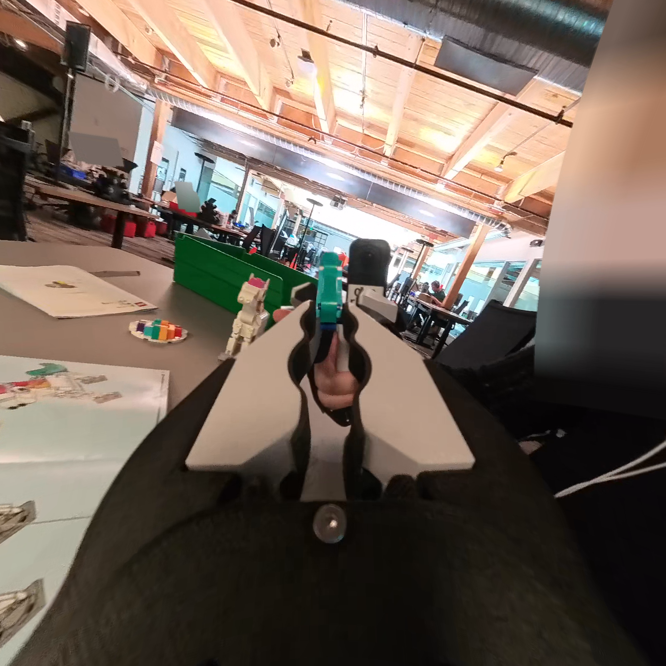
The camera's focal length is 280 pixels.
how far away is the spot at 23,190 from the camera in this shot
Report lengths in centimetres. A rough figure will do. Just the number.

154

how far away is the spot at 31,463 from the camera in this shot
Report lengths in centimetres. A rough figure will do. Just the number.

15

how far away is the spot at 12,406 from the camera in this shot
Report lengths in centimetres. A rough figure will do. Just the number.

17

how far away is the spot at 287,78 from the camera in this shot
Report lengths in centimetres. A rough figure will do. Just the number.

461

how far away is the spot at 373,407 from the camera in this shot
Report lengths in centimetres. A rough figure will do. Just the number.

8

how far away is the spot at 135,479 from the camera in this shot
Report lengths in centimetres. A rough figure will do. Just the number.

6

